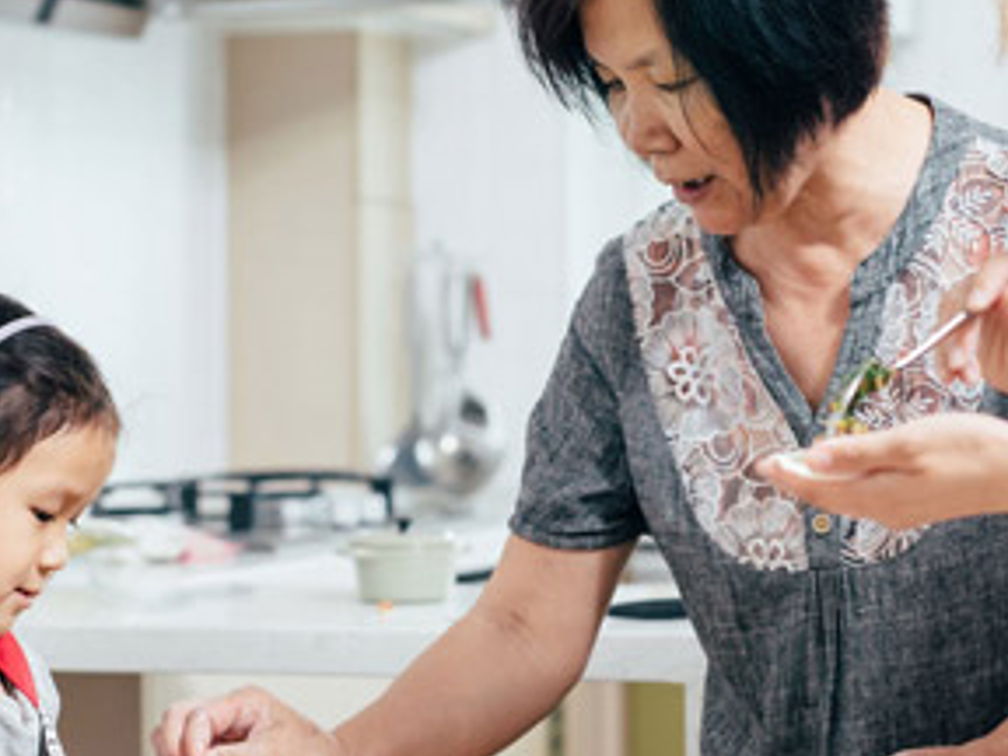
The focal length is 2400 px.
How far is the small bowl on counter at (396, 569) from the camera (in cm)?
233.2
